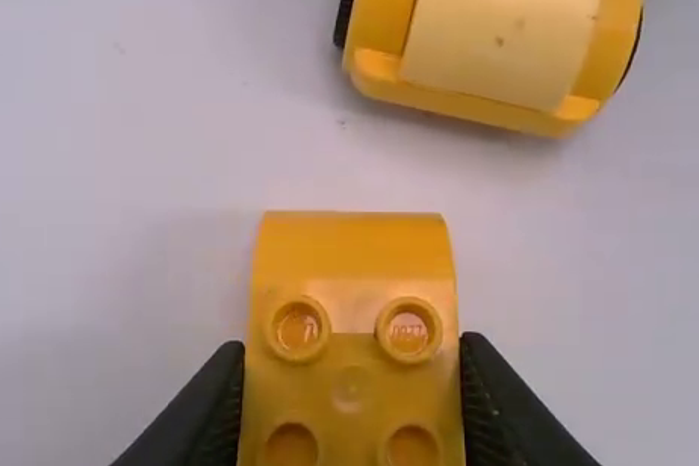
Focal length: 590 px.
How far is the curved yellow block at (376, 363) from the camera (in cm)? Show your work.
Actual span ≈ 3.1 cm
Edge pixels: (244, 363), (459, 363)
Span in the image = 459 - 244 = 215 px
Depth = focal length · actual span / span in the image = 590 · 3.1 / 215 = 8.5 cm
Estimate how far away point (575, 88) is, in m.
0.12
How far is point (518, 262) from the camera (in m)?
0.12
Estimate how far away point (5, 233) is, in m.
0.12
